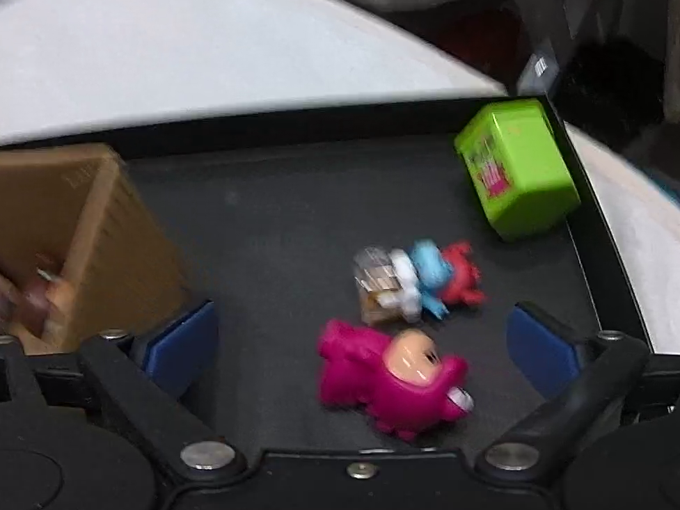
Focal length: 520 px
Reply with right or left: which side of the green box at (507, 148) is the tray at (268, 202) on in the image?
left
Is the green box at (507, 148) too wide to fit in a gripper that opens to 0.1 m?
nope
